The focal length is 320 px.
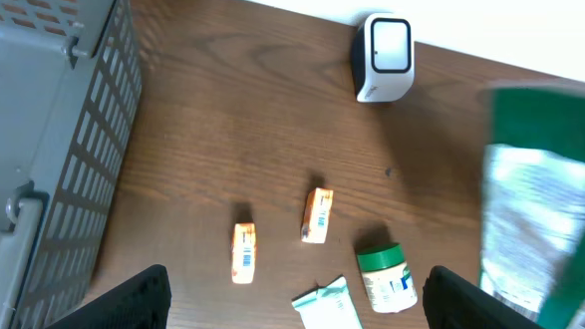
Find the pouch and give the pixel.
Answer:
[546, 218]

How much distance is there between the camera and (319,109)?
54.3cm

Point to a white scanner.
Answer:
[384,55]

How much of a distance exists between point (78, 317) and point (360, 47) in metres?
0.532

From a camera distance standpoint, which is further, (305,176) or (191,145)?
(305,176)

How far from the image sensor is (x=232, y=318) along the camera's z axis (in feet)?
1.439

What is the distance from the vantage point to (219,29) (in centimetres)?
53.5

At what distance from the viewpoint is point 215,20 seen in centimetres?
53.6

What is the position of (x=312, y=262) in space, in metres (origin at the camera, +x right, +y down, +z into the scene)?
(0.030, 0.147, 0.482)

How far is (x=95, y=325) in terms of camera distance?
0.062 meters

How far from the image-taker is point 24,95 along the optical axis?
1.438 feet

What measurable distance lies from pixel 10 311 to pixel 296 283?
0.338 metres

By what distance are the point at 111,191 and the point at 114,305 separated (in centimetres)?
36.2

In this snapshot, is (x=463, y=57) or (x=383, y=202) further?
(x=463, y=57)

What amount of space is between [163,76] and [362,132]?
329mm

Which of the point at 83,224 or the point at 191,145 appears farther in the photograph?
the point at 191,145

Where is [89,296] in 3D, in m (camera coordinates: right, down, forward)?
(-0.258, 0.167, 0.406)

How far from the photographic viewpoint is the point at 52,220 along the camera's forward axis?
0.226 metres

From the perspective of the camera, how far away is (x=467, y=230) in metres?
0.558
